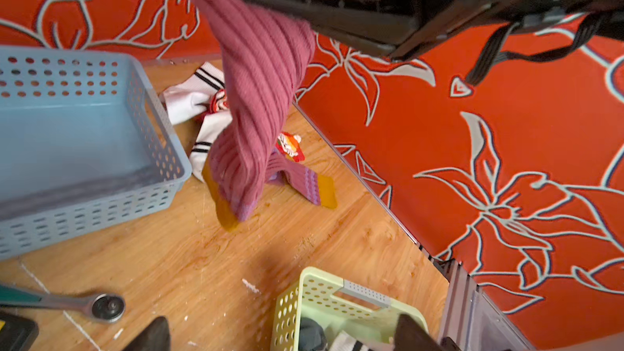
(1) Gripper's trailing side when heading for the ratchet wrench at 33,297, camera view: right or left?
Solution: right
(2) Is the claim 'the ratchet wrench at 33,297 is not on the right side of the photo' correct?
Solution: yes
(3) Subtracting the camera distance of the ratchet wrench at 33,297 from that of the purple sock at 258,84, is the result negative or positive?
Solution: negative
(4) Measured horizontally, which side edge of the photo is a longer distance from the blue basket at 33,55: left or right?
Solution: right
